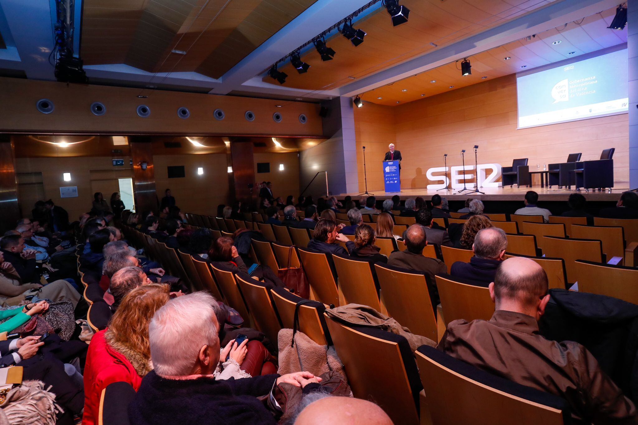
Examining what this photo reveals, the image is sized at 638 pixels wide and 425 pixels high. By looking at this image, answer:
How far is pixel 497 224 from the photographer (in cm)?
434

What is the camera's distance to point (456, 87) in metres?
12.4

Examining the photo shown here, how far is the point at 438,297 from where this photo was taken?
8.59ft

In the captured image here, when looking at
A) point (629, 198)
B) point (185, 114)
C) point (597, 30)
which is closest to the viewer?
point (629, 198)

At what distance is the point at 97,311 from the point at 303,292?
172cm

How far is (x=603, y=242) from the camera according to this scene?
139 inches

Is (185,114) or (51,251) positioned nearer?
(51,251)

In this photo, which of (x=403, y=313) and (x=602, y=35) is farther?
(x=602, y=35)

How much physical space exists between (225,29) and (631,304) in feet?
23.7

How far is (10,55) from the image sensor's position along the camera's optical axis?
22.3ft

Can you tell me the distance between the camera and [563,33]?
805 centimetres

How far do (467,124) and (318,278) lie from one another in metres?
11.4

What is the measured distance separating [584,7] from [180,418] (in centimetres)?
879

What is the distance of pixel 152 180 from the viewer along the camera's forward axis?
1128 cm

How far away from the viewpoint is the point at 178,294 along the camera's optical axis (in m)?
2.48

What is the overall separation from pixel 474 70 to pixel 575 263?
9.61 metres

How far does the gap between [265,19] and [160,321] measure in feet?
21.5

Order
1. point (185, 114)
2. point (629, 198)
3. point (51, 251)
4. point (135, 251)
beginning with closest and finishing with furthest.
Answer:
point (135, 251) → point (629, 198) → point (51, 251) → point (185, 114)

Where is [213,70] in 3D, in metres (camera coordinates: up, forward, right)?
(3.64, 8.79, -2.70)

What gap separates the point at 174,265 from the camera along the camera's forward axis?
461 centimetres

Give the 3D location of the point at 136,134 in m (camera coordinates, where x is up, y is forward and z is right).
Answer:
(2.11, 9.37, -4.97)

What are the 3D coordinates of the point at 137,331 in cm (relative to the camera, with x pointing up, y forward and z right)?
(-53, 154, -81)

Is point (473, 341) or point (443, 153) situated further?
point (443, 153)
